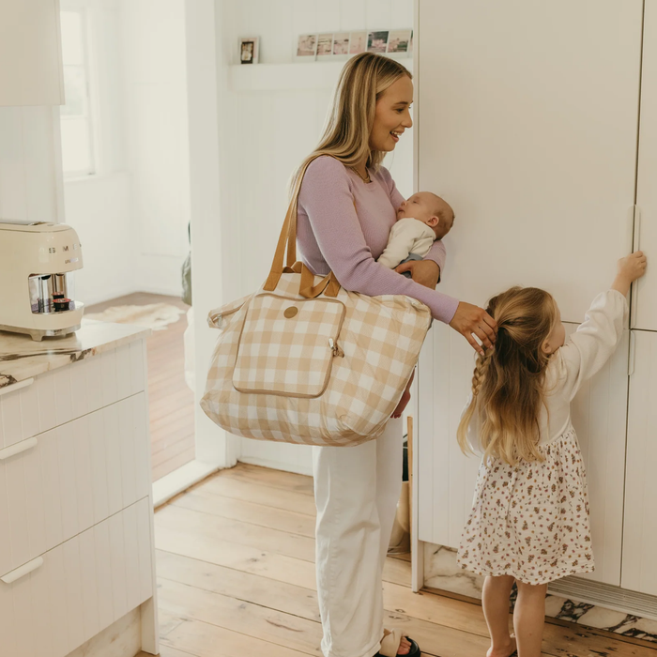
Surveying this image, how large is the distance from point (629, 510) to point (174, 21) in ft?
16.6

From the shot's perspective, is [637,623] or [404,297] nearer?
[404,297]

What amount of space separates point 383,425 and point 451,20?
108cm

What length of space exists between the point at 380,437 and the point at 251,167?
4.99 ft

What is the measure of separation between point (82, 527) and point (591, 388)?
1304mm

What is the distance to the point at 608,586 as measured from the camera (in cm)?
217

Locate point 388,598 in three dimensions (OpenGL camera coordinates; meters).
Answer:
(0.18, -0.81, -2.39)

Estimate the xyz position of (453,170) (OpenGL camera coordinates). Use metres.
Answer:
(0.33, 0.42, -2.12)

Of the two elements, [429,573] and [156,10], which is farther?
[156,10]

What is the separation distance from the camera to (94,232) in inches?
239

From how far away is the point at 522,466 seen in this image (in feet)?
6.36

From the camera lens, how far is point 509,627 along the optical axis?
221 centimetres

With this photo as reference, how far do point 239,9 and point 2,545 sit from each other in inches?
84.4

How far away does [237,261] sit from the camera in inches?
126

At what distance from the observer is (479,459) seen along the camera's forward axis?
2225 millimetres

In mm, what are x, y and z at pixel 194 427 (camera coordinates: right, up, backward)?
(-607, -449, -3637)

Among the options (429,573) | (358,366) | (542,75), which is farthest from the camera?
(429,573)

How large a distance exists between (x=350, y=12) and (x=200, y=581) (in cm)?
198

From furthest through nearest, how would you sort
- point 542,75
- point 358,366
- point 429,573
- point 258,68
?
point 258,68 > point 429,573 > point 542,75 > point 358,366

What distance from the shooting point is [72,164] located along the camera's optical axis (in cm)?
605

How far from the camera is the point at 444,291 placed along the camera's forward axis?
220cm

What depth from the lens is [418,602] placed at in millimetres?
2375
